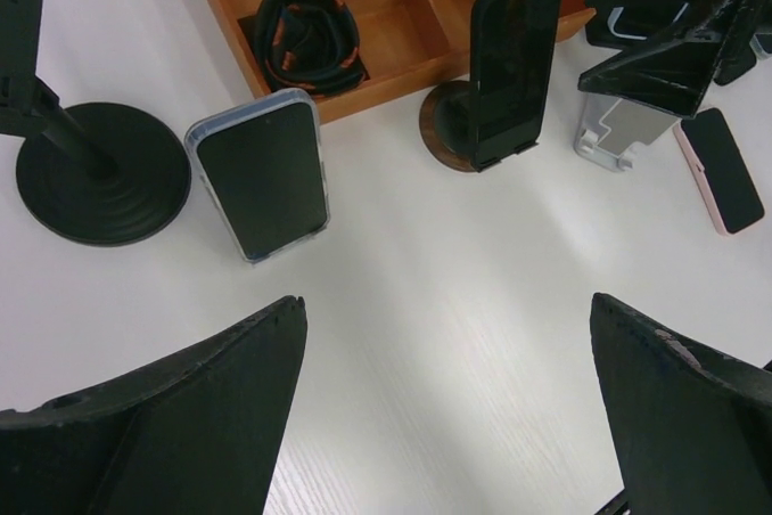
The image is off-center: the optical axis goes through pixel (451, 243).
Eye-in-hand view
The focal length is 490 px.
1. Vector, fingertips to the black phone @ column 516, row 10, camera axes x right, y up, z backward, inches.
1.8, 7.0, -7.4
